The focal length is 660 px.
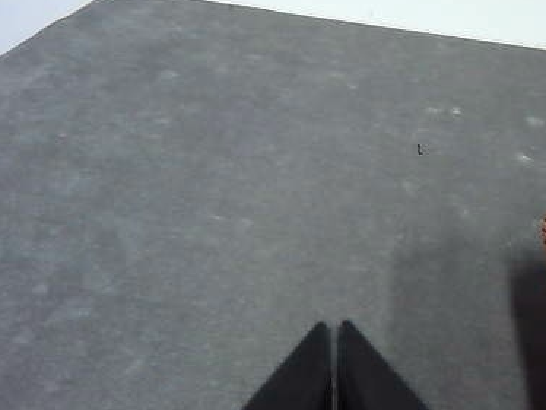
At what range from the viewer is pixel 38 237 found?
363 mm

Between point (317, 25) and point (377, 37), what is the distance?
0.224 ft

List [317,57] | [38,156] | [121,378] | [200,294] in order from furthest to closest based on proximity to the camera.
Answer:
[317,57] > [38,156] > [200,294] > [121,378]

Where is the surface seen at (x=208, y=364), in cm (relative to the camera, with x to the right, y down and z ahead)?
(-2.8, 6.9, 29.5)

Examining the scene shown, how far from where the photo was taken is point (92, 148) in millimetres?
446

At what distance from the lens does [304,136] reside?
483mm

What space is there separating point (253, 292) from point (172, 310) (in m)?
0.040

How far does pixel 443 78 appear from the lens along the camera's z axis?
0.609 m

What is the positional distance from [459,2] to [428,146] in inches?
11.26

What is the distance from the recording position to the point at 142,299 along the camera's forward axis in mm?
327

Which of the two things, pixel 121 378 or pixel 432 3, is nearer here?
pixel 121 378

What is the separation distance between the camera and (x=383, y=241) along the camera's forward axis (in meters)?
0.379

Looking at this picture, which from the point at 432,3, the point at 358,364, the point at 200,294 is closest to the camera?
the point at 358,364

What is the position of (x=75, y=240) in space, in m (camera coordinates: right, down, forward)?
(-0.103, 0.018, 0.363)

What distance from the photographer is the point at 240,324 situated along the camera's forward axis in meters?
0.316

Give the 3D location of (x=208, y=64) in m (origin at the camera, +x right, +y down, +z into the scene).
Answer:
(-0.057, -0.124, 0.588)

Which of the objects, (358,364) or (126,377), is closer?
(358,364)

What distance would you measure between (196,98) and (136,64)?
0.271 ft

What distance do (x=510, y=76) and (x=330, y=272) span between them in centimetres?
37.7

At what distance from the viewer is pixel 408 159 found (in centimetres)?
46.3

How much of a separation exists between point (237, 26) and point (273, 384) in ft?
2.061

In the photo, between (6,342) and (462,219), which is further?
(462,219)

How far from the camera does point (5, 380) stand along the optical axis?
28.3cm
